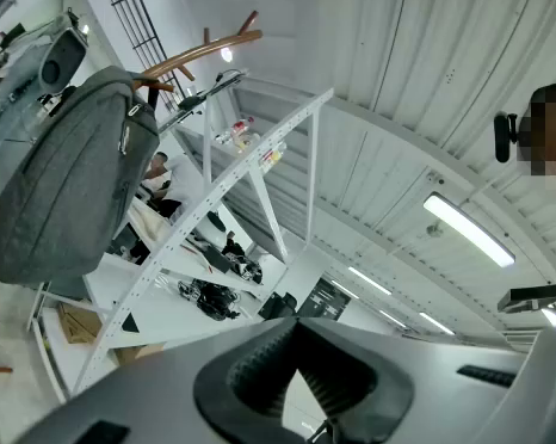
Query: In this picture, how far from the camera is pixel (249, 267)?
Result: 1.49 meters
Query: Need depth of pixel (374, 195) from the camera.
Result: 2.36 meters
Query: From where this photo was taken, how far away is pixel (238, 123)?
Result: 0.77 meters
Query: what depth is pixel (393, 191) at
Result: 2.06 meters
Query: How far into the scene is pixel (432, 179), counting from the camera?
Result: 1.50 meters
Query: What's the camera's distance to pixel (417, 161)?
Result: 1.51 meters
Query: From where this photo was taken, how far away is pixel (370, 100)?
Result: 1.38 meters
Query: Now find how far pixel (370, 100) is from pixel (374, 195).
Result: 1.34 meters
